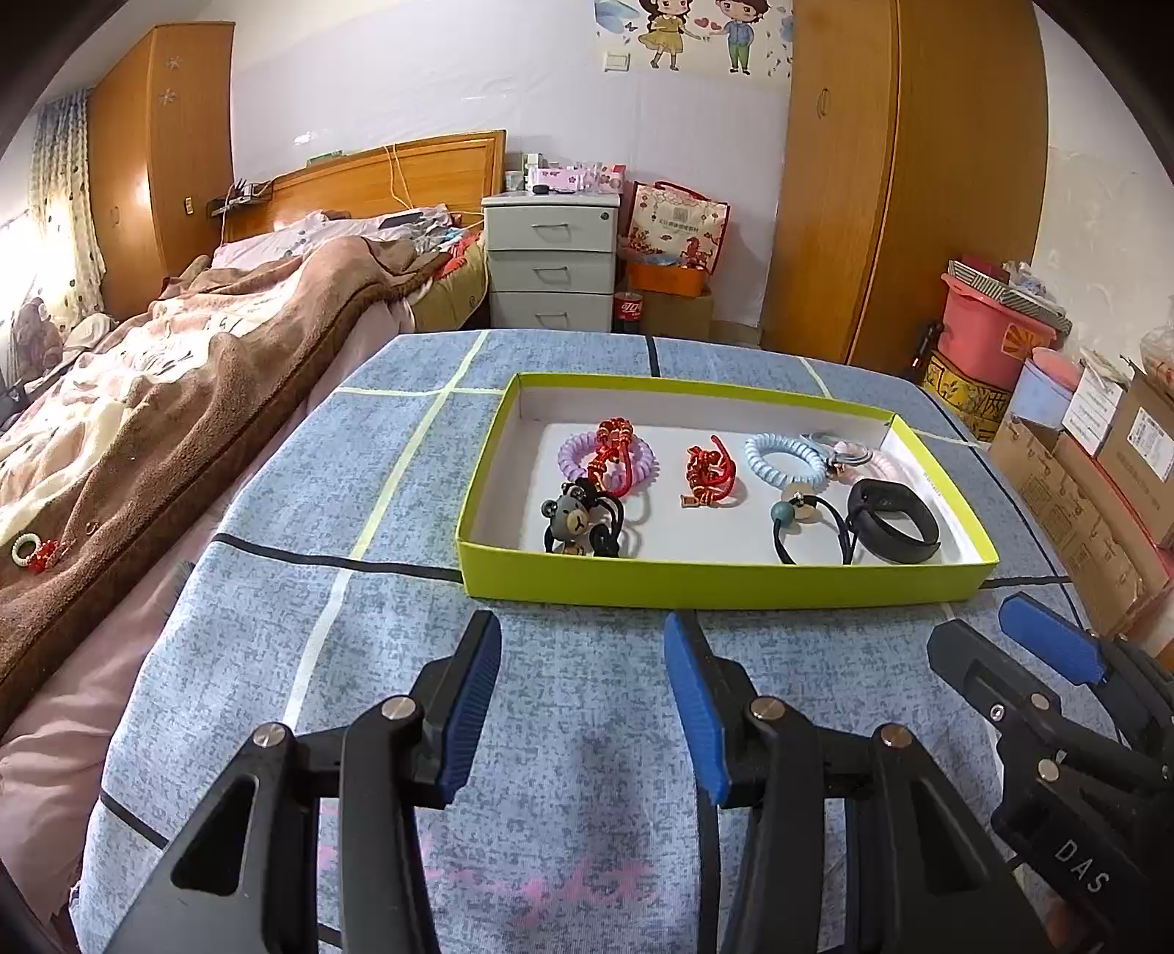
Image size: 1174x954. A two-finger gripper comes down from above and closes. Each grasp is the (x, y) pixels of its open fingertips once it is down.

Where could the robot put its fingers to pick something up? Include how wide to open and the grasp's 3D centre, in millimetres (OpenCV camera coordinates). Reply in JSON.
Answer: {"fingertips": [[668, 469], [751, 485]], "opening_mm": 48, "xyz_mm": [71, -15, 240]}

